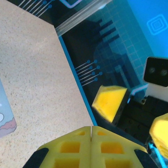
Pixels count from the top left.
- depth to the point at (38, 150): 62 millimetres
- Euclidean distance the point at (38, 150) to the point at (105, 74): 697 millimetres
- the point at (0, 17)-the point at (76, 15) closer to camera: The point at (0, 17)
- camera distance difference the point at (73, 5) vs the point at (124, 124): 486 millimetres
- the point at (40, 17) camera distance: 694 millimetres
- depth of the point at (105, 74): 740 millimetres
